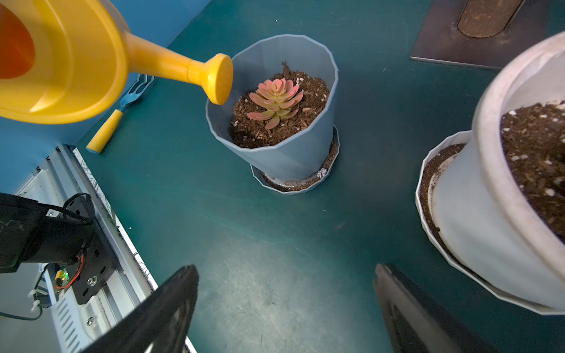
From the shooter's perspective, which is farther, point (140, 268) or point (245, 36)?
point (245, 36)

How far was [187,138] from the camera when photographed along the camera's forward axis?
0.388m

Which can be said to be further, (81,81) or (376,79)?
(376,79)

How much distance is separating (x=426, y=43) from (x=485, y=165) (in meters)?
0.306

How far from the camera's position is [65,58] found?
0.411 feet

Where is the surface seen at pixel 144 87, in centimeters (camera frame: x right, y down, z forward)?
(-35.1, -18.6, 50.1)

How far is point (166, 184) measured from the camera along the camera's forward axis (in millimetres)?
357

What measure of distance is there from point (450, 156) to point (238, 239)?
0.955 ft

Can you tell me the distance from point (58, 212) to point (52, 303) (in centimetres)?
14.1

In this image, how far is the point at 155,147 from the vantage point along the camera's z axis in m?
0.404

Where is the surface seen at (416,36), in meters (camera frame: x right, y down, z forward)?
(0.228, -0.206, 0.336)

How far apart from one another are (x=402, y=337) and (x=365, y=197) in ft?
0.628

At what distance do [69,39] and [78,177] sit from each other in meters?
0.444

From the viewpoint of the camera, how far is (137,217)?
0.345m

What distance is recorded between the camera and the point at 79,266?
0.319 metres

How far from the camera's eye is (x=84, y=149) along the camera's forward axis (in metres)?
0.471

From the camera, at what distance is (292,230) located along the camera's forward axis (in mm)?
266

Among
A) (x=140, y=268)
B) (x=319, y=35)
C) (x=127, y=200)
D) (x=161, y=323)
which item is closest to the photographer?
(x=161, y=323)

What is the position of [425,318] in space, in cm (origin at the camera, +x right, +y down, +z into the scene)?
(4.4, 4.4, 6.1)

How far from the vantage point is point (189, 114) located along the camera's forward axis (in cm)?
41.4

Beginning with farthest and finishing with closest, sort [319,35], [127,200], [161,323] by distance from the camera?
1. [319,35]
2. [127,200]
3. [161,323]

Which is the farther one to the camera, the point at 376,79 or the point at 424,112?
the point at 376,79

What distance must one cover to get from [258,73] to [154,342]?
253 millimetres
